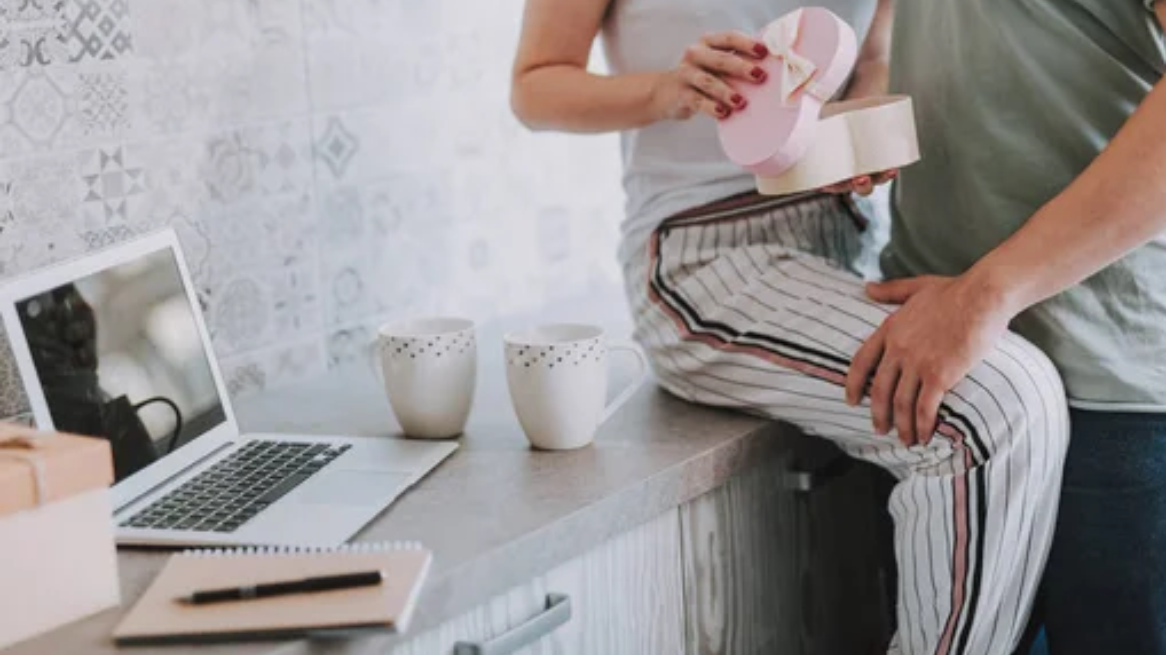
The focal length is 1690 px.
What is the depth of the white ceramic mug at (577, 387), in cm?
139.2
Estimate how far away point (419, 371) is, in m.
1.43
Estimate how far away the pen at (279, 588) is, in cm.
107.5
